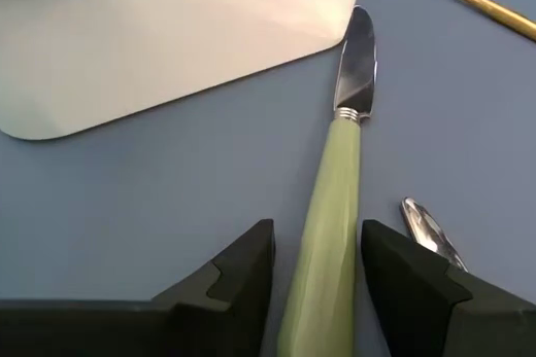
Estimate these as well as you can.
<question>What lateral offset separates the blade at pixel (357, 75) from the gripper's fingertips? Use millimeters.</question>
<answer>Right: 18 mm</answer>
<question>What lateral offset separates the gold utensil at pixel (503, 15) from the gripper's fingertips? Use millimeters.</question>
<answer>Right: 101 mm</answer>
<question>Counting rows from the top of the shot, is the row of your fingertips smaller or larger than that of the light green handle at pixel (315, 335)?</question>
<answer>Smaller</answer>
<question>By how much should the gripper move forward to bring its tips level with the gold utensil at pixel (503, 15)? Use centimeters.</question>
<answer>9.1 cm</answer>
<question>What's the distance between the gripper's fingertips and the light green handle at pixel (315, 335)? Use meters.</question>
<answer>0.037 m</answer>
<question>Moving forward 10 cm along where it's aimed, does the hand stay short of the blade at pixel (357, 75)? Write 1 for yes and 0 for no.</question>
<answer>0</answer>
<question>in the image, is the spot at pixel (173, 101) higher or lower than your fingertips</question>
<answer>Higher</answer>
